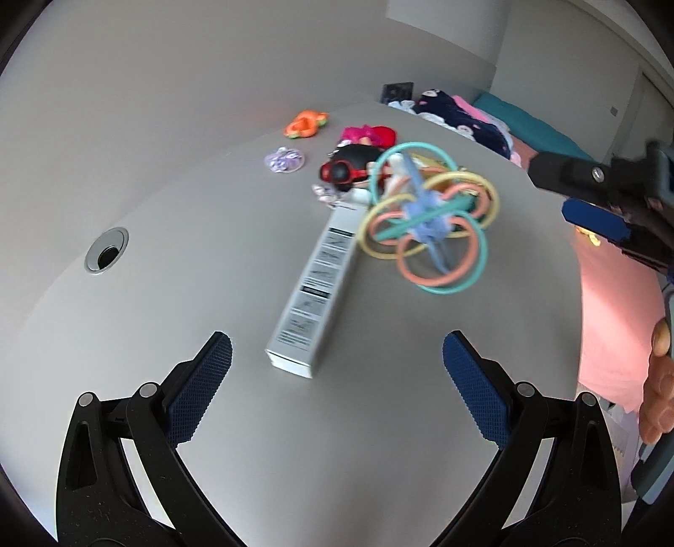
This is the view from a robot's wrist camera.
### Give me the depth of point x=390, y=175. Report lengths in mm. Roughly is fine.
226 mm.

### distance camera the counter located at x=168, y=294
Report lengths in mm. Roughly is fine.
173 mm.

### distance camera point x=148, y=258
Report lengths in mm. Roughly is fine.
191 mm.

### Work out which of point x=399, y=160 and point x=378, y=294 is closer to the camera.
Point x=378, y=294.

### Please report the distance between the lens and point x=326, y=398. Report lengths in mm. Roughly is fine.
143 mm.

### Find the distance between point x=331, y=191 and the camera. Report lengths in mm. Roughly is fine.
255 mm.

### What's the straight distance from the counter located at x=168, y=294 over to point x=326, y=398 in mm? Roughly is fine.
143 mm.

